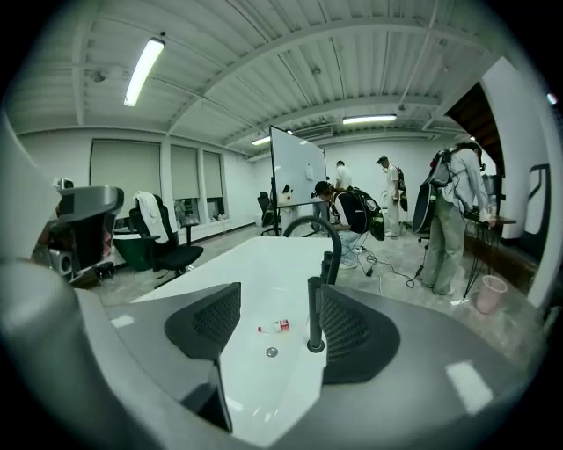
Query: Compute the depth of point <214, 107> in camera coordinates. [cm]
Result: Approx. 196.9 cm
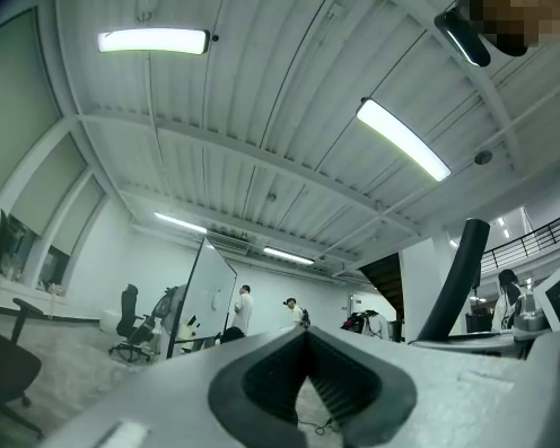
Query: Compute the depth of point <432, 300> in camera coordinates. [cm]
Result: Approx. 200.7 cm
